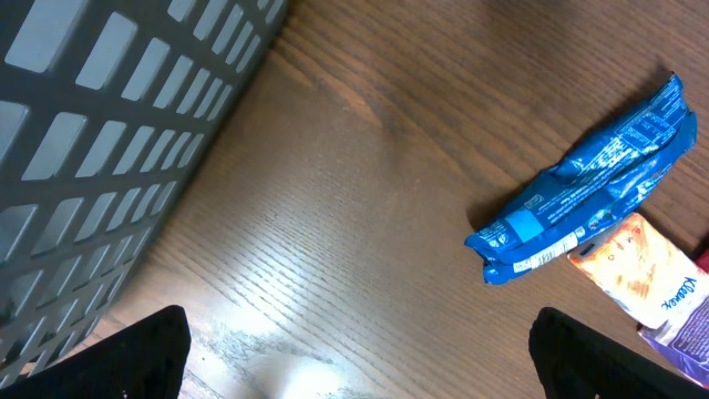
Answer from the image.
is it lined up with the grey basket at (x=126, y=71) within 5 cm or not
Nope.

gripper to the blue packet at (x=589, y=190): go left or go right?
Right.

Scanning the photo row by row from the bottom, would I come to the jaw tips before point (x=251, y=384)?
Nope.

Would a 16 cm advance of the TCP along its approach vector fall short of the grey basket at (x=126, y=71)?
Nope.

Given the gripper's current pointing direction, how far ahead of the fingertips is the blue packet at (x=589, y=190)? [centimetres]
Approximately 16.2 cm.

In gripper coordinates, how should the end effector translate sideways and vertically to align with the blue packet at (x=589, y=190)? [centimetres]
Right by 16.7 cm; down by 3.4 cm.

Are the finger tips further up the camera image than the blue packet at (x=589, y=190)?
Nope.

